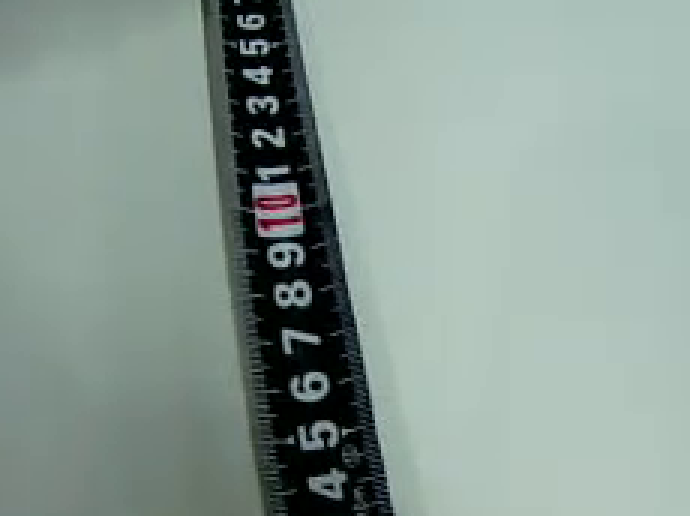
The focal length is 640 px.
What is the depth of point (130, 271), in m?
0.148
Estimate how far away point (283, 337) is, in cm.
12.6
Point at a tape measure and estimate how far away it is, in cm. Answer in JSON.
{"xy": [316, 442], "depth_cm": 12.1}
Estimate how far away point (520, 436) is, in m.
0.136
